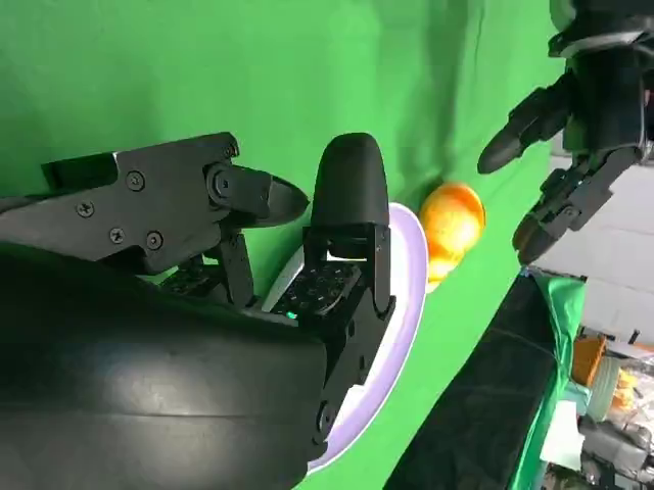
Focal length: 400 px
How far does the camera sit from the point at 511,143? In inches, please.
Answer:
About 11.5 inches
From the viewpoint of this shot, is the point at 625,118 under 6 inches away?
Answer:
No
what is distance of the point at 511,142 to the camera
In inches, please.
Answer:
About 11.5 inches
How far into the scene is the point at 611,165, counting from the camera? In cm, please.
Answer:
About 26.5 centimetres
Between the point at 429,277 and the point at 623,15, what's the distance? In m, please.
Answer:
About 0.221 metres
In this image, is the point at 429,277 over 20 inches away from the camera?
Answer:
No
